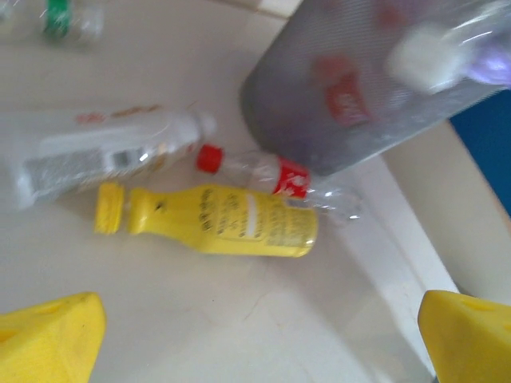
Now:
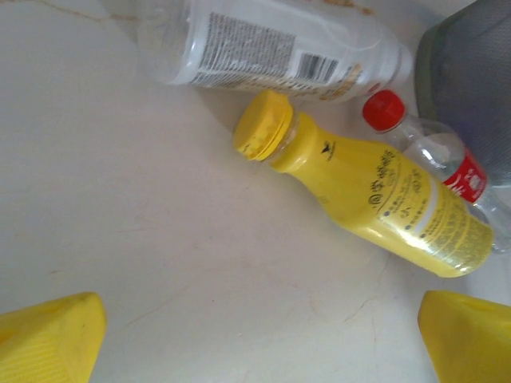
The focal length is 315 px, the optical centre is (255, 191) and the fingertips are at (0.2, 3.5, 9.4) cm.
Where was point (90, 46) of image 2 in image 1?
out of view
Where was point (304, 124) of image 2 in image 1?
[135, 196]
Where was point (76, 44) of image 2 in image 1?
out of view
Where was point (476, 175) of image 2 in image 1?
[298, 175]
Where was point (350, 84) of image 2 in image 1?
[164, 156]
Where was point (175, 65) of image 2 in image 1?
[13, 198]
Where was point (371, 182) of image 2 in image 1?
[198, 215]
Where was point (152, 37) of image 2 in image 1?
out of view
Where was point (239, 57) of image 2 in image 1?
[62, 174]
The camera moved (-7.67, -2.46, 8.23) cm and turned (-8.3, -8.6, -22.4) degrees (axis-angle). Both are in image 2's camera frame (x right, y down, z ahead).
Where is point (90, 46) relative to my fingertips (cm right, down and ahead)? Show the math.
Same point in image 1: out of view, so can't triangulate
Depth: about 16.3 cm
Right of the camera: about -8.7 cm
Down from the camera: about -7.6 cm
From the fingertips = (right, down, depth) - fingertips = (-8.7, -7.6, 16.3) - (0.2, 3.5, 9.4) = (-8.9, -11.1, 6.9) cm
Between the fingers? no
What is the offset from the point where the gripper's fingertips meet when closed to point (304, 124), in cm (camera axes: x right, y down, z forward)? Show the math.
Same point in image 1: (135, 196)
Lens distortion: small
Corrected for the turn = (135, 196) rotated by (8.3, 8.6, 22.4) degrees = (199, 116)
Disparity in x = 199 - 304 = -105 px
Pixels from centre = 199 - 255 = -56 px
Depth = (focal length * move right - pixels from centre * move ahead) / disparity = (315 * (-7.67) - (-56) * 8.23) / (-105) = (-2416.05 - (-460.88)) / (-105) = -1955.17 / (-105) = 18.6 cm
Right of the camera = (x - centre x) * depth / focal length = (304 - 255) * 18.6 / 315 = 2.9 cm
Down from the camera = (y - centre y) * depth / focal length = (124 - 191) * 18.6 / 315 = -4.0 cm
From the fingertips = (right, down, depth) - fingertips = (2.9, -4.0, 18.6) - (0.2, 3.5, 9.4) = (2.7, -7.5, 9.2) cm
Between the fingers? no
